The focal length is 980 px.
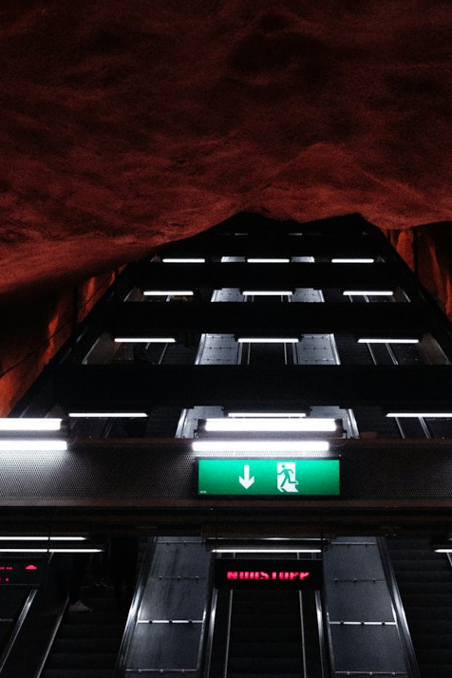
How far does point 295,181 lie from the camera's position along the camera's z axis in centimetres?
742

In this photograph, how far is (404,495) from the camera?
949 cm

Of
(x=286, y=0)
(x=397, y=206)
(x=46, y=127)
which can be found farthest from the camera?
(x=397, y=206)

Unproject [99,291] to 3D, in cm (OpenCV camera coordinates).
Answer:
(-257, -94, 2017)

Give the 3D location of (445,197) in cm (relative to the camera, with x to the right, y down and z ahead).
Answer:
(163, -104, 729)

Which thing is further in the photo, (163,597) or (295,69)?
(163,597)

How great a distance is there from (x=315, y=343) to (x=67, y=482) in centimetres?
1077

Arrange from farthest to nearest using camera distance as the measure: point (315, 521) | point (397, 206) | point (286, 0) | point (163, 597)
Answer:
point (163, 597), point (315, 521), point (397, 206), point (286, 0)

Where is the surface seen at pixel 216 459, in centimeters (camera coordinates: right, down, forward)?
(-9, 118, 948)

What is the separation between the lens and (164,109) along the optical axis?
6.08m

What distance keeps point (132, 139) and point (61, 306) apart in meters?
11.8

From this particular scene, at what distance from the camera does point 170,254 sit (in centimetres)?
1648

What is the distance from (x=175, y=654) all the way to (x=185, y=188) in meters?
6.59

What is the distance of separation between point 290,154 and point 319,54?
1.13 m

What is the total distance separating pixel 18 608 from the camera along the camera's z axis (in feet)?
44.6

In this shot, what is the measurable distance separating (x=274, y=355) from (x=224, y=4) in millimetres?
15615

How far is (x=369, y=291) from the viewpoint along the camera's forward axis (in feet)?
57.2

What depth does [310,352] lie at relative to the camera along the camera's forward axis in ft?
63.5

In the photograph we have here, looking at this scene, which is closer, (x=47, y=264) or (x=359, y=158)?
(x=359, y=158)

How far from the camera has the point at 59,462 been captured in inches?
385

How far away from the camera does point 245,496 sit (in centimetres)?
936

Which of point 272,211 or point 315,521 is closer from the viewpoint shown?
point 272,211

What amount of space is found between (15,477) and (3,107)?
4.78 metres
